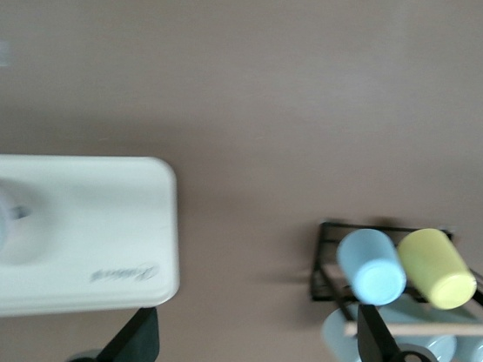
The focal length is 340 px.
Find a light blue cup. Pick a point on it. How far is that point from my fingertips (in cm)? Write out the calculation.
Where the fingertips would meet: at (260, 312), depth ≈ 16.4 cm
Light blue cup: at (372, 265), depth ≈ 38.0 cm
Forward = object depth − fingertip depth = 38.0 − 16.4 = 21.6 cm
Right of the fingertips ≈ 11.3 cm
Down from the fingertips ≈ 2.9 cm
Straight-line distance = √(forward² + right² + down²) = √(21.6² + 11.3² + 2.9²) = 24.5 cm
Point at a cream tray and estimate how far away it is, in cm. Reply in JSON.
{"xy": [88, 233], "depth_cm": 46.2}
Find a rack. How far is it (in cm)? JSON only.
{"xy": [435, 329], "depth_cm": 38.2}
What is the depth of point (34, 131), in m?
0.422
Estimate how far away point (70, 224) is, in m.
0.455
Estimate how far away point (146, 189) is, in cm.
46.2
